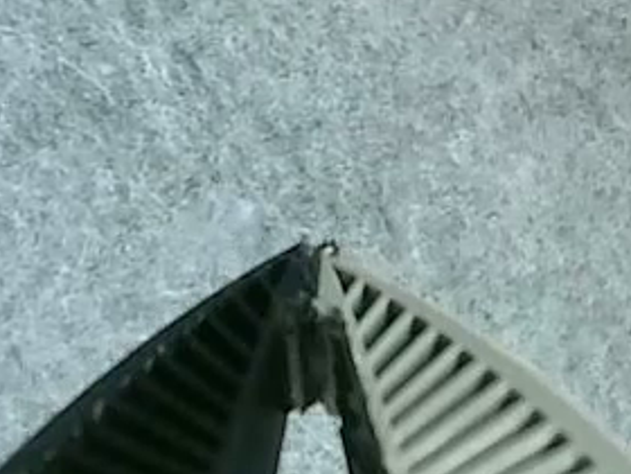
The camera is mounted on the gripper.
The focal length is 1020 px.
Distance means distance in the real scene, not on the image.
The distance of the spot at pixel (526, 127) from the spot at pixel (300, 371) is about 10.8 cm.
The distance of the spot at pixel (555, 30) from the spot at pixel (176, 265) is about 9.2 cm.
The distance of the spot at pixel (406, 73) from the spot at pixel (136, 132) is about 5.4 cm.
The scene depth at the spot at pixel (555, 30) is 20.9 cm.
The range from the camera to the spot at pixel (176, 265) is 19.2 cm.
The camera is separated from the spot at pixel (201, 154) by 19.0 cm.
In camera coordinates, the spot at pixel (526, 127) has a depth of 21.1 cm.
